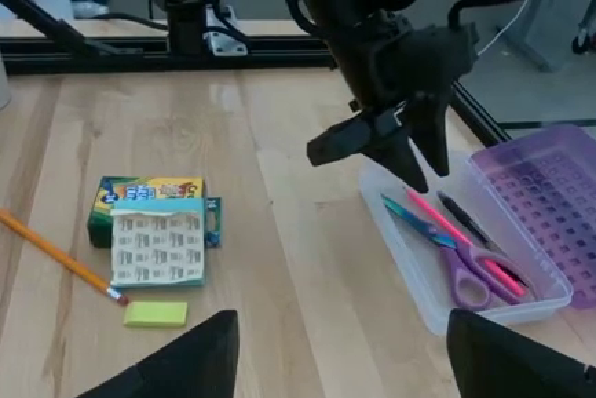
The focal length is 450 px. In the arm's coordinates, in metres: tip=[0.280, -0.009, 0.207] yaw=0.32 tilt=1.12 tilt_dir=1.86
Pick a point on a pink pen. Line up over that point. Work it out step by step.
Pink pen: at (509, 283)
Spot straight below the gripper: below the picture
Gap right in the picture ~ 0.198 m
Gap up in the picture ~ 0.201 m
Picture right, in the arm's axes = (cos(yaw), sin(yaw)) = (cos(0.32), sin(0.32)) = (0.949, 0.315)
Picture up, in the arm's axes = (-sin(yaw), cos(yaw)) = (-0.315, 0.949)
Move = gap right * picture right + gap up * picture up = 0.198 * (0.949, 0.315) + 0.201 * (-0.315, 0.949) = (0.125, 0.253) m
Goal = tip + move = (0.280, -0.009) + (0.125, 0.253) = (0.405, 0.244) m
Distance to move = sqrt(0.125**2 + 0.253**2) = 0.282 m
Already lined up (within 0.02 m)? 0.282 >= 0.02, so no
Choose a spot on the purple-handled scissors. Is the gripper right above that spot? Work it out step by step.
Purple-handled scissors: at (472, 284)
Spot straight below the gripper: below the picture
Gap right in the picture ~ 0.163 m
Gap up in the picture ~ 0.200 m
Picture right, in the arm's axes = (cos(yaw), sin(yaw)) = (cos(0.32), sin(0.32)) = (0.949, 0.315)
Picture up, in the arm's axes = (-sin(yaw), cos(yaw)) = (-0.315, 0.949)
Move = gap right * picture right + gap up * picture up = 0.163 * (0.949, 0.315) + 0.200 * (-0.315, 0.949) = (0.092, 0.241) m
Goal = tip + move = (0.280, -0.009) + (0.092, 0.241) = (0.372, 0.232) m
Distance to move = sqrt(0.092**2 + 0.241**2) = 0.258 m
Lined up (within 0.02 m)? 0.258 >= 0.02, so no
